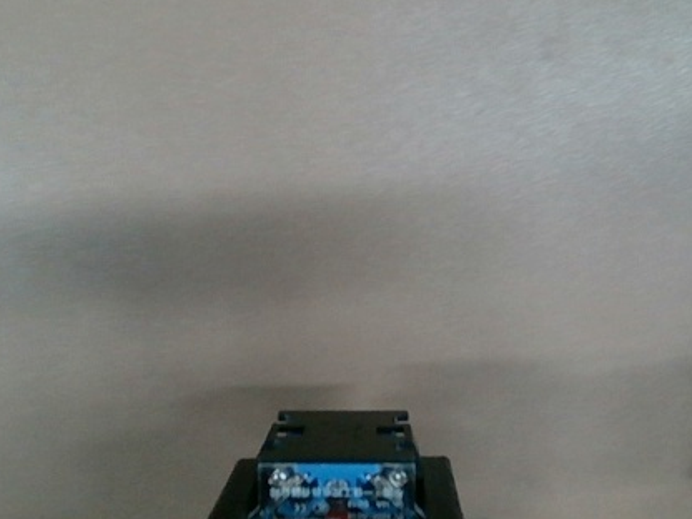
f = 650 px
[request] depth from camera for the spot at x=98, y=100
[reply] Looking through the camera, the spot at x=98, y=100 is about 0.191 metres away.
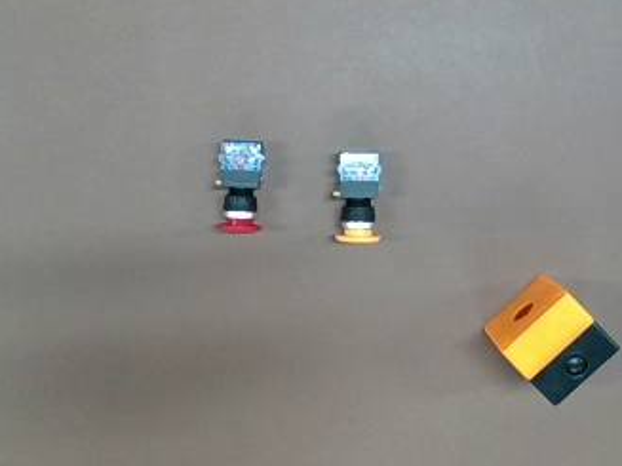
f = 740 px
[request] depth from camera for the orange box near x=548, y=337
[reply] Looking through the camera, the orange box near x=548, y=337 is about 0.583 metres away.
